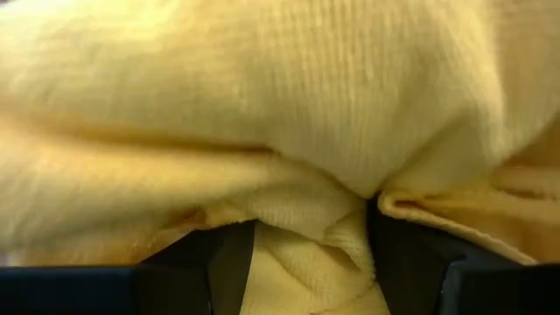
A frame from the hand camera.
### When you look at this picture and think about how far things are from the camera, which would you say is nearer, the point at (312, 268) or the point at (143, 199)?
the point at (143, 199)

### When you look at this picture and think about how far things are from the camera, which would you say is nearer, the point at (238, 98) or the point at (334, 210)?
the point at (238, 98)

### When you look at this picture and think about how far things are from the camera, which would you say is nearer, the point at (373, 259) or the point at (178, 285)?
the point at (178, 285)

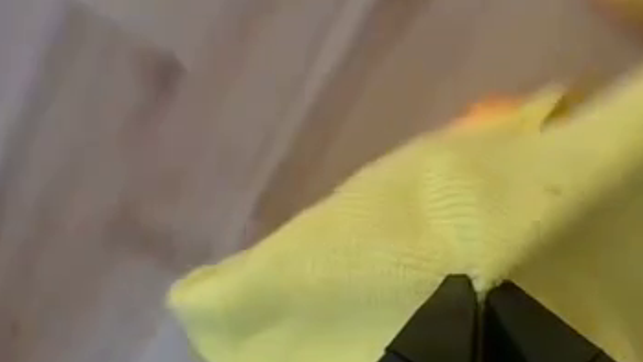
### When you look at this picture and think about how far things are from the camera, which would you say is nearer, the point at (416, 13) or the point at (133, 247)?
the point at (416, 13)

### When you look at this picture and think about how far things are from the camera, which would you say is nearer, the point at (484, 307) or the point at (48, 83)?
the point at (484, 307)

